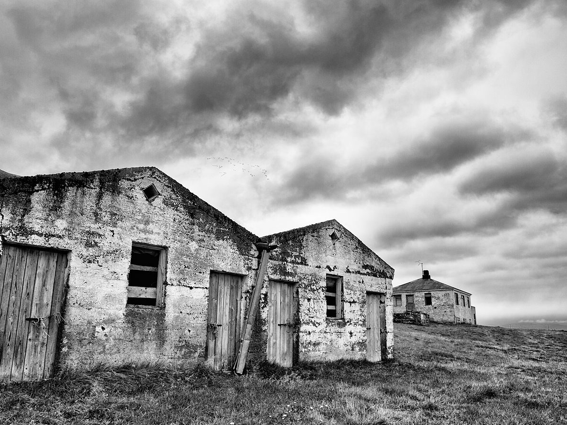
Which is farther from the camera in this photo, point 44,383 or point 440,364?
point 440,364

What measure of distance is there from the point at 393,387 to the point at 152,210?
679 centimetres

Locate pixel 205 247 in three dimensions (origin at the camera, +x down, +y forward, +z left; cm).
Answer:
(86, 1014, 191)

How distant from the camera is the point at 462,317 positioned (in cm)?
4568

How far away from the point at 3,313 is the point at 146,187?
368cm

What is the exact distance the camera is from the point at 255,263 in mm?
11271

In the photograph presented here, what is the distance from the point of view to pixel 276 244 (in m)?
11.7

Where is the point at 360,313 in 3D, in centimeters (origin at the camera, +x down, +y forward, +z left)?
(336, 1402, -255)

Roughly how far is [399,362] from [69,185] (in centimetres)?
1175

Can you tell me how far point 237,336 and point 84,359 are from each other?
12.2ft

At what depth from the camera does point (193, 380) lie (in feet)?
29.0

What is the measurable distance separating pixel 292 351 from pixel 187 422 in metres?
6.11

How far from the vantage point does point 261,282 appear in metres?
11.0

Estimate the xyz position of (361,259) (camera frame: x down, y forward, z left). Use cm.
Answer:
(162, 1457, -268)

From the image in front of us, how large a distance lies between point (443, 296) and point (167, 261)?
133 feet

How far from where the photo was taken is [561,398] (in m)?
9.32

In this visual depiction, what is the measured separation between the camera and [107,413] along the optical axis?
20.3ft

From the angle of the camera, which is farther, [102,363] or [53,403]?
[102,363]

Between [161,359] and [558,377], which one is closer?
[161,359]

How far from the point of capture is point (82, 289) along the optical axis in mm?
8140

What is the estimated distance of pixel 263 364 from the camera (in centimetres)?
1071

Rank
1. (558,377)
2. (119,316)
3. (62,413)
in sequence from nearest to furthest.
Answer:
(62,413), (119,316), (558,377)

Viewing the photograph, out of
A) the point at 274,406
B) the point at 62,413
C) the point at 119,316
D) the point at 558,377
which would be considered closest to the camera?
the point at 62,413
